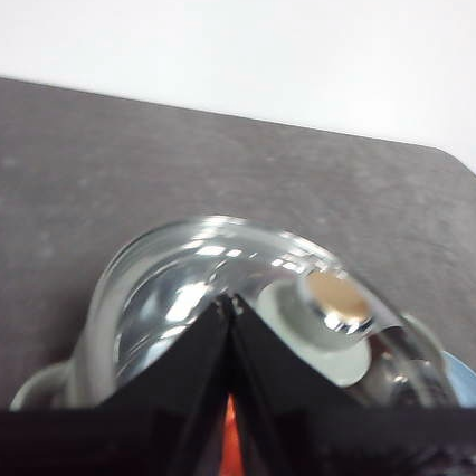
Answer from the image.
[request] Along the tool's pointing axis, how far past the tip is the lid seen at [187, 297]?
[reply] 8 in.
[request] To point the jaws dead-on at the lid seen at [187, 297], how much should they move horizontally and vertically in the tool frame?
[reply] 1 in to the left and 4 in down.
